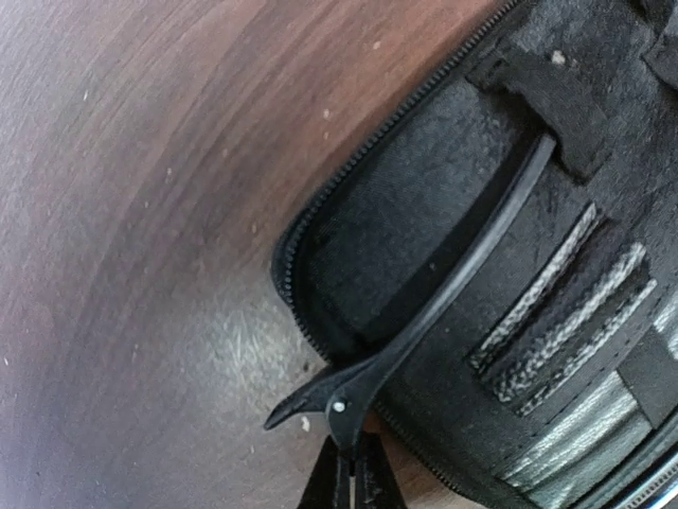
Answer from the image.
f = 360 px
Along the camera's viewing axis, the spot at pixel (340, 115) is 0.096m out.
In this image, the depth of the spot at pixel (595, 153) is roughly 0.081m.
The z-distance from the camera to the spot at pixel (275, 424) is 0.102m.
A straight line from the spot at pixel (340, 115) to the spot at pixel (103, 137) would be 0.099m long.
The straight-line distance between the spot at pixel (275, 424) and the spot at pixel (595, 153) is 0.125m.
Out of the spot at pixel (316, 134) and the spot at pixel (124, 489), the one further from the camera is the spot at pixel (124, 489).
